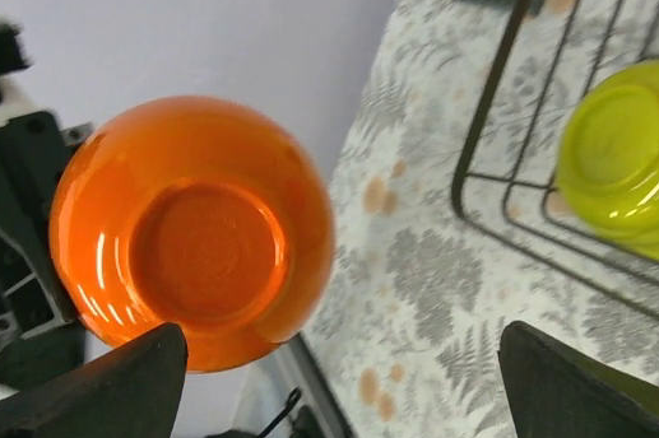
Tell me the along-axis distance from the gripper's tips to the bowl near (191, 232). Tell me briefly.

Approximately 4.5 centimetres.

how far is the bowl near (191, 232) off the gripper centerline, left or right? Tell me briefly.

Roughly 5.1 centimetres left for the bowl near (191, 232).

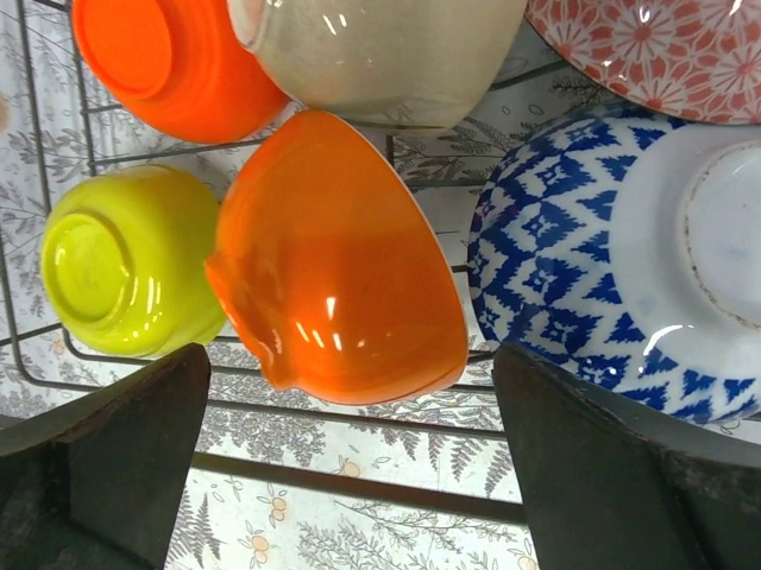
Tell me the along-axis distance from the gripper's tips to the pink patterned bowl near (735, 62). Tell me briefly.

Approximately 3.9 centimetres.

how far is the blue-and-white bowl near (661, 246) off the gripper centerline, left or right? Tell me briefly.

Roughly 7.8 centimetres right for the blue-and-white bowl near (661, 246).

